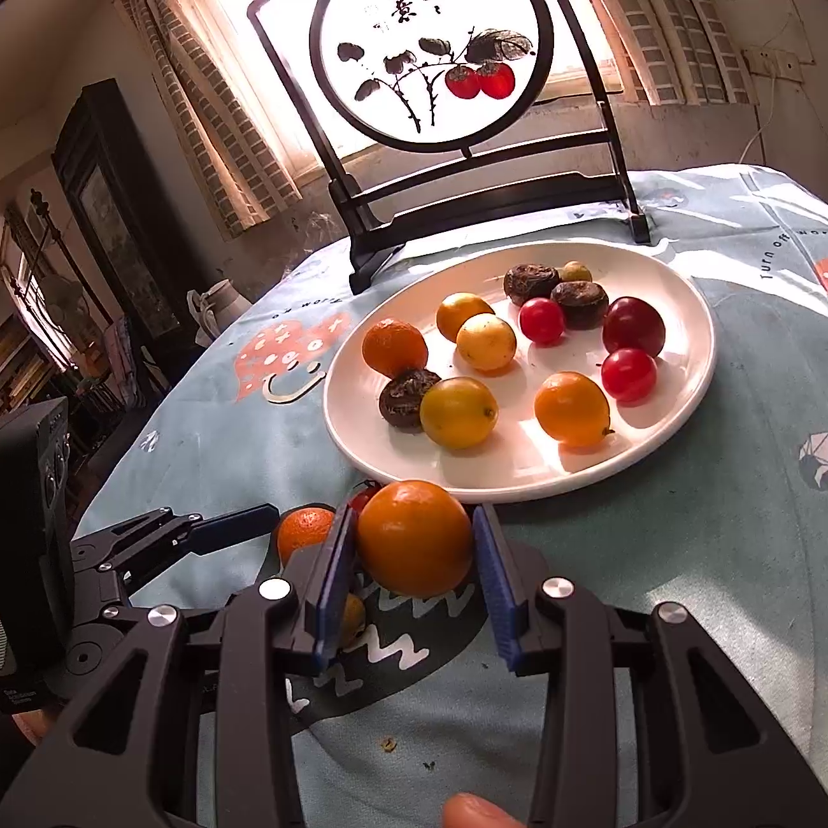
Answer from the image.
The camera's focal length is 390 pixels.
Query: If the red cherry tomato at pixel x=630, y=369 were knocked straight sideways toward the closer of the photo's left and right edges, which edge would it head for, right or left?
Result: right
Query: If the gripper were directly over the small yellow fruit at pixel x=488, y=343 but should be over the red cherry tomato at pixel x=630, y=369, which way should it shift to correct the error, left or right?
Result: right
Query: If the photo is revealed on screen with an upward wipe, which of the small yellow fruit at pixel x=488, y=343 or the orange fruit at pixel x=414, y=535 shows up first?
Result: the orange fruit
